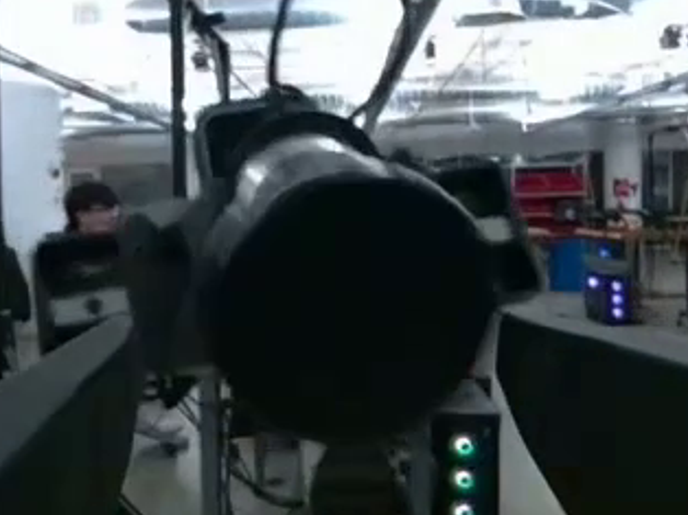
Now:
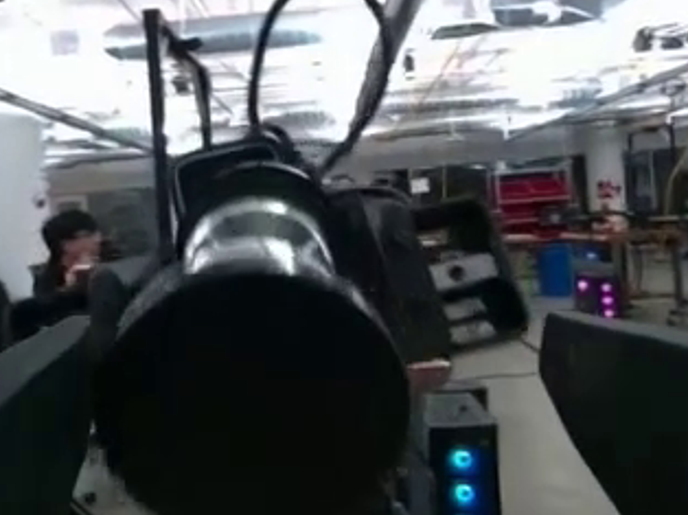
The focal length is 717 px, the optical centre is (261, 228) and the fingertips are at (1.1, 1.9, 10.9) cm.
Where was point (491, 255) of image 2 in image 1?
[512, 225]
